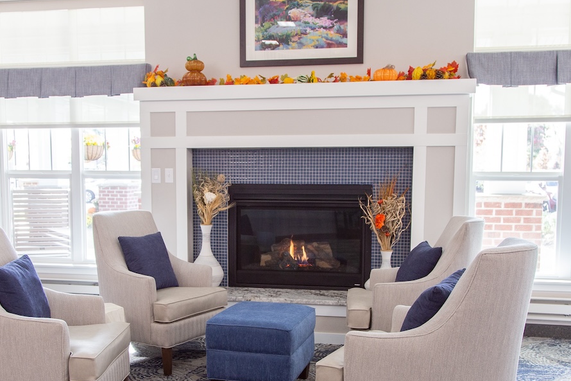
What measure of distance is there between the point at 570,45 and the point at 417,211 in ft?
5.68

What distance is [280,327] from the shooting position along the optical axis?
111 inches

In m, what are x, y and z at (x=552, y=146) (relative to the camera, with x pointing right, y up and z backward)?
(2.13, 0.34, -4.57)

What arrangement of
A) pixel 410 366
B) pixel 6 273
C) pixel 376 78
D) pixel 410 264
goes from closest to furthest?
pixel 410 366, pixel 6 273, pixel 410 264, pixel 376 78

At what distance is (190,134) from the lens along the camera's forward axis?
457 centimetres

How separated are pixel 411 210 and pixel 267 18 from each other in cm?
196

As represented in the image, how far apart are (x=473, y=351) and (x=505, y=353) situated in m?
0.13

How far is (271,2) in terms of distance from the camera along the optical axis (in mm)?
4728

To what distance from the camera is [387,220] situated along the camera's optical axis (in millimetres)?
4345

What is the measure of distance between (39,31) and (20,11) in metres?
0.25

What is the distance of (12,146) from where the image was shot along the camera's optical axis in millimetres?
5115

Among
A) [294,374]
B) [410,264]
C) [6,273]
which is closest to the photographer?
[6,273]

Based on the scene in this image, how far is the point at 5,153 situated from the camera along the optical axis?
201 inches

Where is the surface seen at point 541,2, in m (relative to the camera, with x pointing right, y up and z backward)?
(1.98, 1.43, -4.53)

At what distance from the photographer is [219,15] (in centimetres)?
479

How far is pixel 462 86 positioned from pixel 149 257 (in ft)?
8.44

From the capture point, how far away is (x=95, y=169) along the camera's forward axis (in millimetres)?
5049

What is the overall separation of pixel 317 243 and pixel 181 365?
164cm

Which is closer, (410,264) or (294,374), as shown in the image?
(294,374)

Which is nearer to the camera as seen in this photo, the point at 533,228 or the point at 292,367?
the point at 292,367

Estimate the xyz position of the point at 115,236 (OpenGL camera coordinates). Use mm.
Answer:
(-1162, -317, -3732)

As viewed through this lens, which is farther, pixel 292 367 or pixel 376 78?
pixel 376 78

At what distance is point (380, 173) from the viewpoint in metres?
4.60
